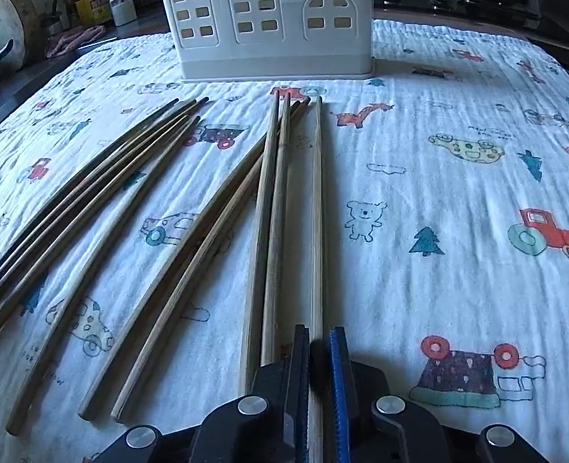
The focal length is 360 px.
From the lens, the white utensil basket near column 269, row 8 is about 10 inches away.
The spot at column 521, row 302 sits 5 inches from the camera.
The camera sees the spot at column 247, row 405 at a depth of 3 inches.
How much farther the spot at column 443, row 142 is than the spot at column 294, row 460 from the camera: 6 inches.
